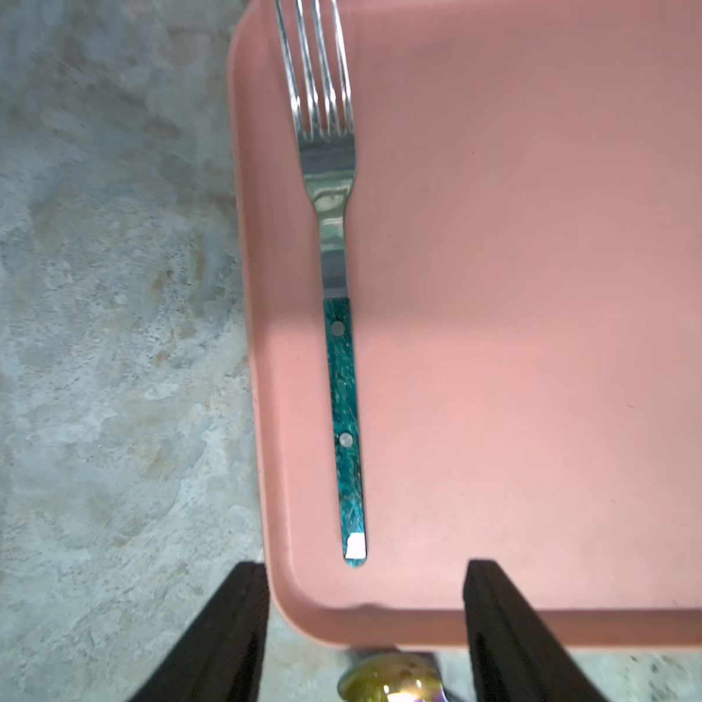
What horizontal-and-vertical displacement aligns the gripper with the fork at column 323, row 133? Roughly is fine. 2 centimeters to the left, then 9 centimeters up
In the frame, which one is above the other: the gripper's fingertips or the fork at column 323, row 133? the fork at column 323, row 133
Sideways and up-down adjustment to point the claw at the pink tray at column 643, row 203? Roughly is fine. 12 centimeters to the right, then 7 centimeters up
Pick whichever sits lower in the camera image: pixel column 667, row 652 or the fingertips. pixel column 667, row 652
